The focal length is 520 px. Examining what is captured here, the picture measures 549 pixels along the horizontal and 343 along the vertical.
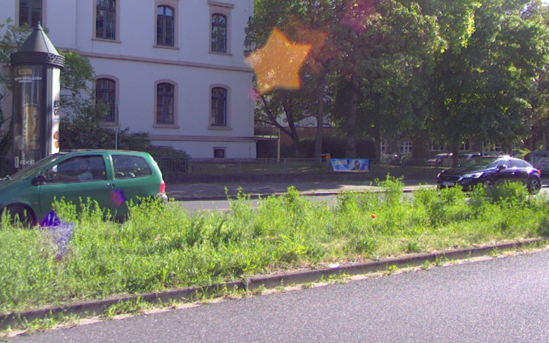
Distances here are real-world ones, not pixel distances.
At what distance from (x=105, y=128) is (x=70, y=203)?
51.4ft

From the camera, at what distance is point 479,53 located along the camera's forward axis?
32547mm

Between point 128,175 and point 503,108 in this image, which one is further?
point 503,108

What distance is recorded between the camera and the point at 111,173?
8948 mm

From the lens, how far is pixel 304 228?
24.3 feet

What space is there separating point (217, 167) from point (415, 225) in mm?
17331

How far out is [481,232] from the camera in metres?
8.40

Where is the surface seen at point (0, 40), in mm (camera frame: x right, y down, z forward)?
(-10870, -4974, 18987)

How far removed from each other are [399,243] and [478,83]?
2967cm

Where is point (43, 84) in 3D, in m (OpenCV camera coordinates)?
(-7.16, -2.59, 15.15)

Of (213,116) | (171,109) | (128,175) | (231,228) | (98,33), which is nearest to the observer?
(231,228)

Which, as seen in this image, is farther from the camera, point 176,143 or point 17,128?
point 176,143

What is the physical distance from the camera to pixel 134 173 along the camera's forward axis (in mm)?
9235

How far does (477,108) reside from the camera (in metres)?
33.3

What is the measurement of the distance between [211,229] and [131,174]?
129 inches

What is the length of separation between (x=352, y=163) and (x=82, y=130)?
45.9ft

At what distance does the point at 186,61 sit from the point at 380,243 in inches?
918

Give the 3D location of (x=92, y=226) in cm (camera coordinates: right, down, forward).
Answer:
(-235, 70, 649)

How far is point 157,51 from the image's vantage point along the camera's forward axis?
27458 millimetres

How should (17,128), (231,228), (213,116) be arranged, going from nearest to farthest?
1. (231,228)
2. (17,128)
3. (213,116)

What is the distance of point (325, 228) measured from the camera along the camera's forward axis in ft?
24.6

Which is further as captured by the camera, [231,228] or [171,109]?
[171,109]

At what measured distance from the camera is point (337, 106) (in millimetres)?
35076
